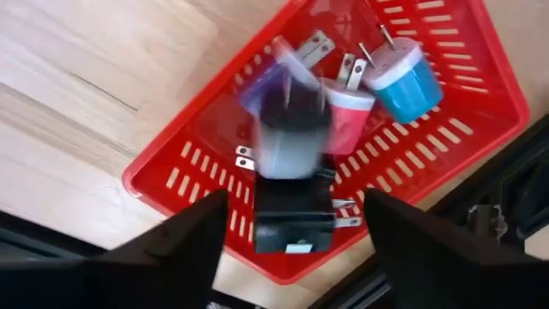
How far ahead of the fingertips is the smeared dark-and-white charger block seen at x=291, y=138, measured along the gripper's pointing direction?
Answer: The smeared dark-and-white charger block seen at x=291, y=138 is 1.1 cm ahead.
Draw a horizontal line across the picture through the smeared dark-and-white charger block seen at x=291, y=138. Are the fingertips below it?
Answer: Yes.
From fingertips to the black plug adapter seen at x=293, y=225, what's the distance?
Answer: Estimated at 1.6 cm.
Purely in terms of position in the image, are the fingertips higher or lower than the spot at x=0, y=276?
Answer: The fingertips are higher in the image.
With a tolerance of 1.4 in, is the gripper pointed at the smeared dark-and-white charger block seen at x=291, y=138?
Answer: Yes
